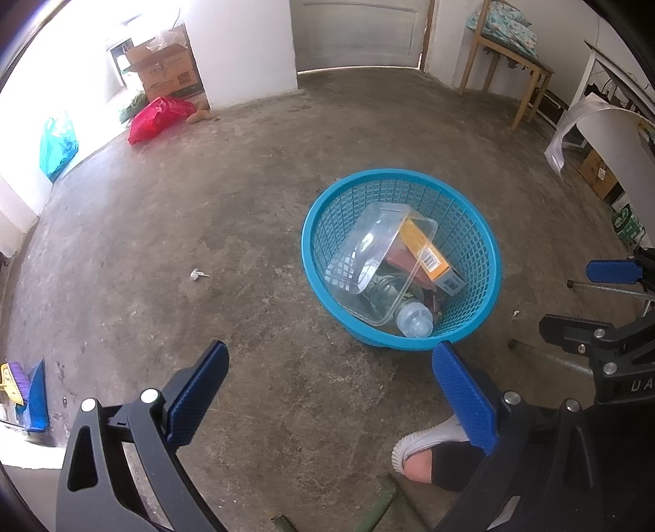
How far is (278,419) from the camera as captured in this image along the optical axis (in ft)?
1.25

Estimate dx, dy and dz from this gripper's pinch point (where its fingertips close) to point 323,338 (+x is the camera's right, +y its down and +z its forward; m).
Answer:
(-0.007, 0.081, 0.315)

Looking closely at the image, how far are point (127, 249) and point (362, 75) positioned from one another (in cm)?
127.9

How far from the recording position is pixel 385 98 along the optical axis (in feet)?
2.82

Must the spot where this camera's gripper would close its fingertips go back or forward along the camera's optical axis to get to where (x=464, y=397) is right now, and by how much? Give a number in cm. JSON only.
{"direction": "back", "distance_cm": 5.1}

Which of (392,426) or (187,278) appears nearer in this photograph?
(392,426)

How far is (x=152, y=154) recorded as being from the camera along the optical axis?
748 mm

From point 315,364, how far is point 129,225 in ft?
2.23

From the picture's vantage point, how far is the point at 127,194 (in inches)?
25.79

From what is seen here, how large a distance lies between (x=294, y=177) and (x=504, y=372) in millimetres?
683

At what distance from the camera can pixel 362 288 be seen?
28.4 centimetres

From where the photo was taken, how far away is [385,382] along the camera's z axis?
0.41m

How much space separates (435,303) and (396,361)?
14.0cm

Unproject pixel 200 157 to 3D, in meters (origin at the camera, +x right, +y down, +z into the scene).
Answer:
(-0.420, -0.388, 0.701)

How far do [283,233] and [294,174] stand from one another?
195mm

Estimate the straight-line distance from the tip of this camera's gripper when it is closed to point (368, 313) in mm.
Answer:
171

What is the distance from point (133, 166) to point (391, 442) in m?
1.22

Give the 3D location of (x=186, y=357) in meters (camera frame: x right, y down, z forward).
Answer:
(-0.280, 0.166, 0.428)

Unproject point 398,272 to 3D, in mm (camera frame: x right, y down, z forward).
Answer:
(91, -2, 320)

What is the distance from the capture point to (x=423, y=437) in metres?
0.33

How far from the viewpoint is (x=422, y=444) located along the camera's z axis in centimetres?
31.5

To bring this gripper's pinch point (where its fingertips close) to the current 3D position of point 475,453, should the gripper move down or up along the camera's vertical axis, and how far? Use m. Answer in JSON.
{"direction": "down", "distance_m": 0.199}

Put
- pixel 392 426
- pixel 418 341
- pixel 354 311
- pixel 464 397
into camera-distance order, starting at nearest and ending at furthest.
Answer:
pixel 464 397 → pixel 418 341 → pixel 354 311 → pixel 392 426

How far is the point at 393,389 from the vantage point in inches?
15.77

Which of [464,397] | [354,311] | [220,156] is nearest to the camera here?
[464,397]

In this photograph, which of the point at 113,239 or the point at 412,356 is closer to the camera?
the point at 412,356

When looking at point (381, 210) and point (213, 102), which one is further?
point (213, 102)
